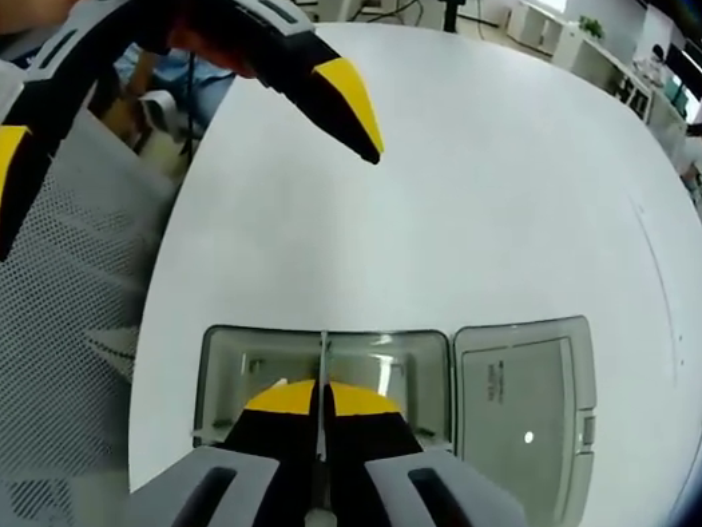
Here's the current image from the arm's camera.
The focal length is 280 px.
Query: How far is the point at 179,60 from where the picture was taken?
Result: Roughly 652mm.
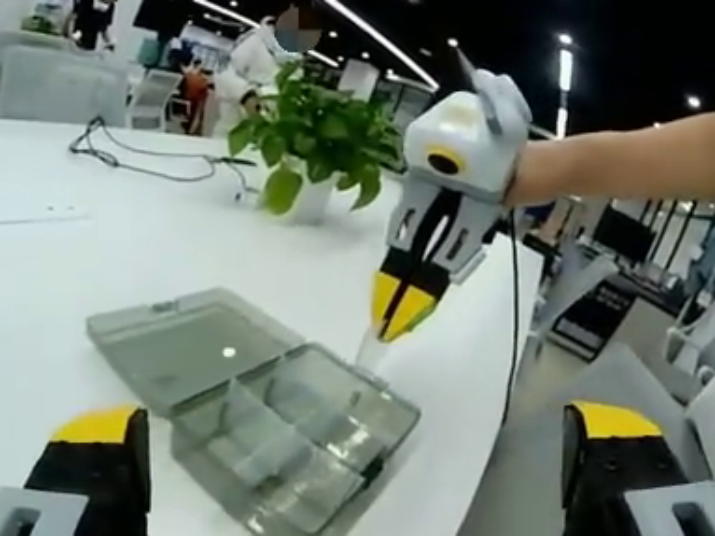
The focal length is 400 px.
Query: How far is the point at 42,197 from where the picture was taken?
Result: Roughly 438mm.
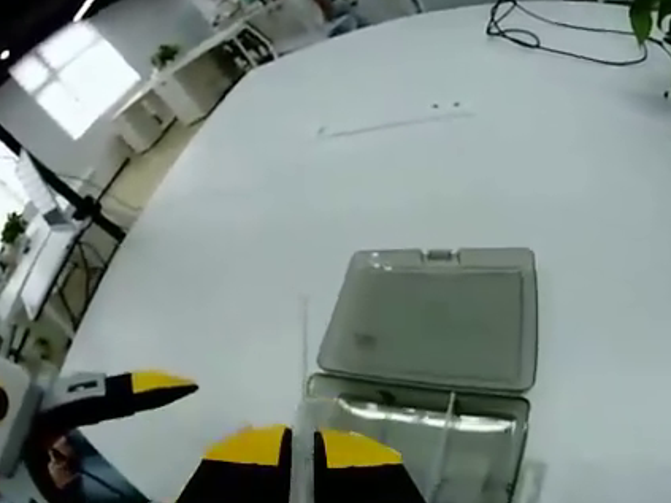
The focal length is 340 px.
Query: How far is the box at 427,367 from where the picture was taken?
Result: Roughly 224mm.
